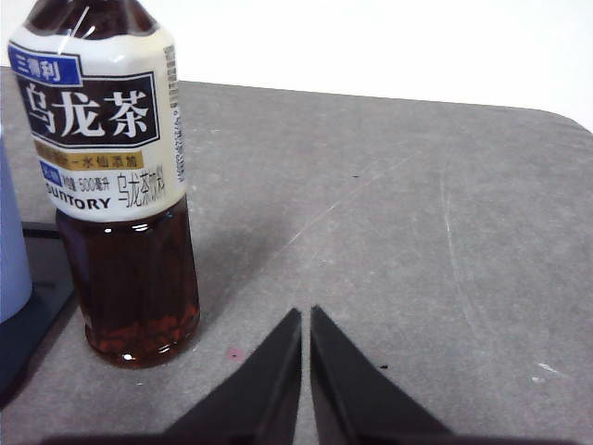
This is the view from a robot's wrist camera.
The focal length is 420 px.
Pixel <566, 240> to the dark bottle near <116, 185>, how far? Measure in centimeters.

I get 38.3 centimeters.

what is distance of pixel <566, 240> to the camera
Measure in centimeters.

Close to 38.5 centimeters.

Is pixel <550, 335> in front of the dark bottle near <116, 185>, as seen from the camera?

No

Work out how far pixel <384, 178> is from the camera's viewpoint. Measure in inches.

I'd estimate 18.0 inches.

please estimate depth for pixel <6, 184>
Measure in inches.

About 8.8 inches.

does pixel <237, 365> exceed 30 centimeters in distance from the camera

No

